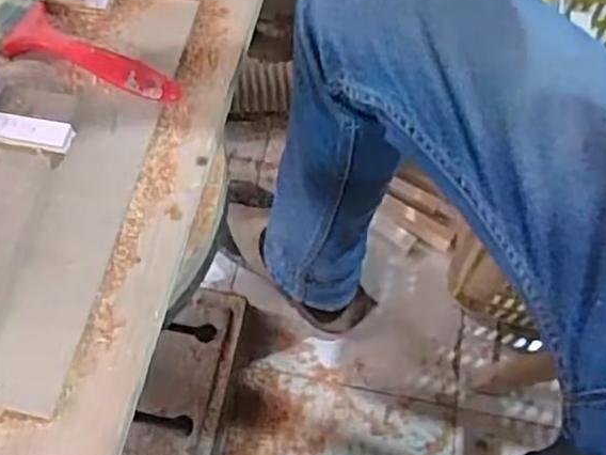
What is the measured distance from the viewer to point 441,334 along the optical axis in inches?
34.69

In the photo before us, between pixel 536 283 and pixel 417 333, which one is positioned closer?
pixel 536 283

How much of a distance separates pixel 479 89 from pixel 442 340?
1.593 feet

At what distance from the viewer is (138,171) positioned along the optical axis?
42.4 cm

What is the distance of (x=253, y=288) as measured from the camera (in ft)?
2.932

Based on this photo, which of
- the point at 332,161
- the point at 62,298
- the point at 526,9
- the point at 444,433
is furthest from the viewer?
the point at 444,433

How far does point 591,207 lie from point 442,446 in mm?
469

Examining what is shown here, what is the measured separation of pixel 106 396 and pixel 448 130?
27.2cm

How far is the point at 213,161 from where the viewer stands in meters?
0.441

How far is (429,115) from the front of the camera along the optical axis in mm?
468

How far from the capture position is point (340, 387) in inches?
33.23

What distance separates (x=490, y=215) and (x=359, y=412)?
0.431 meters

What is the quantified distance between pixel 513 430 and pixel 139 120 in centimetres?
60.5

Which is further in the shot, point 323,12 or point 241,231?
point 241,231

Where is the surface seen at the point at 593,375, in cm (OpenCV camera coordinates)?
(17.1, 8.7, 42.8)

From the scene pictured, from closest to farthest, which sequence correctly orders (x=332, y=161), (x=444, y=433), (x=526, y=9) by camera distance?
(x=526, y=9) < (x=332, y=161) < (x=444, y=433)

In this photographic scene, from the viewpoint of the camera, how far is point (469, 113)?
45.8 cm

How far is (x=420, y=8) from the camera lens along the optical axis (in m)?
0.447

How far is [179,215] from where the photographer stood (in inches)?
16.36

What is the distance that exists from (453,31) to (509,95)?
0.053m

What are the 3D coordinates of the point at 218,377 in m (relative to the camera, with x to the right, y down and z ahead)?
(-0.100, 0.174, 0.804)

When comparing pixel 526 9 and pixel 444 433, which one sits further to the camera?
pixel 444 433

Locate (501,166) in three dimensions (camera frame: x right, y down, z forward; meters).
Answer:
(0.127, -0.040, 0.457)
